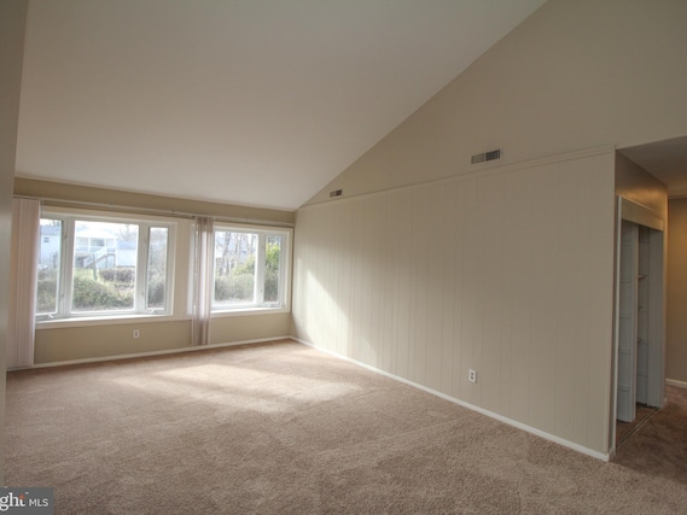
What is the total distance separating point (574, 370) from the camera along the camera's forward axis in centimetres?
295

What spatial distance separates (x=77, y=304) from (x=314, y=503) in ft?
14.9

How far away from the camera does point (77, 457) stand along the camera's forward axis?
2716 millimetres

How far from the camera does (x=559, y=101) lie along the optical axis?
310 cm

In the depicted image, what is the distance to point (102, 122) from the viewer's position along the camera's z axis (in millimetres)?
3871

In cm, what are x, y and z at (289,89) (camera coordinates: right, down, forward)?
(-55, -171, 385)

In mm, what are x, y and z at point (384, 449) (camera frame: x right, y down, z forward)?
(322, 1489, 2894)

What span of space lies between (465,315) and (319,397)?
1.76m

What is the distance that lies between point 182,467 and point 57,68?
3.31m

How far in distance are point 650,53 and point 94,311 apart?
6608mm

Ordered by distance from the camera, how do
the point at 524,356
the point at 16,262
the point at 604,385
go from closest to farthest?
1. the point at 604,385
2. the point at 524,356
3. the point at 16,262

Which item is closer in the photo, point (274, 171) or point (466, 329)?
point (466, 329)

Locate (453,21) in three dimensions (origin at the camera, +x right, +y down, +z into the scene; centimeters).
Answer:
(98, -210, 330)

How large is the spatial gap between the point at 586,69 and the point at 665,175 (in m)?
1.43

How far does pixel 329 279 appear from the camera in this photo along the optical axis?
5851mm

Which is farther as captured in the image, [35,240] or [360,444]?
[35,240]

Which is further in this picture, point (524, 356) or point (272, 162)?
point (272, 162)

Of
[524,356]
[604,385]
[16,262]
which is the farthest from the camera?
[16,262]

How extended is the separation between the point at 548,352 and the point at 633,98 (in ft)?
6.78

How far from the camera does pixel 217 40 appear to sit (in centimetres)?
319

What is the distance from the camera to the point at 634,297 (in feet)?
10.8

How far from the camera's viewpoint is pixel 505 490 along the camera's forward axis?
2378 mm

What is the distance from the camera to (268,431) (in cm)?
318
